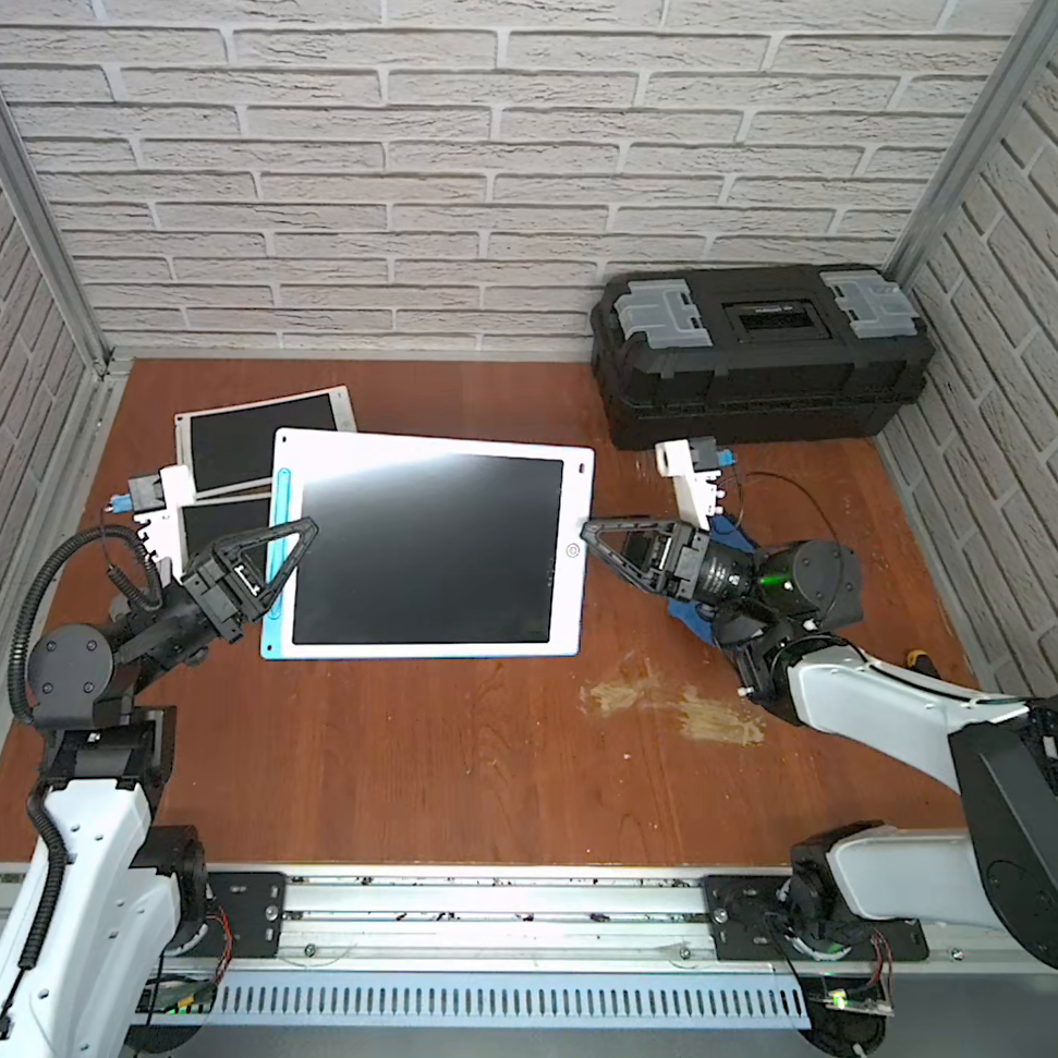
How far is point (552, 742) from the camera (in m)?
0.865
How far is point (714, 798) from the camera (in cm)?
83.5
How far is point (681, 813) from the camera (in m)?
0.824
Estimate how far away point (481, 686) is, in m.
0.907
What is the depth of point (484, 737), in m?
0.870
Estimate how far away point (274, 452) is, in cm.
63.7
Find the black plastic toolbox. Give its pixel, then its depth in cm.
(781, 354), 103.0 cm
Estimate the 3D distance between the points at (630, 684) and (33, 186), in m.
0.966
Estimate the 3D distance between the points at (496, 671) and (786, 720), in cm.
34.0
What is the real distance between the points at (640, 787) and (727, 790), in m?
0.093
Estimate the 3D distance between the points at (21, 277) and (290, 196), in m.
0.374
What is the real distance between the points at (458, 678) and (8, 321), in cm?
72.5
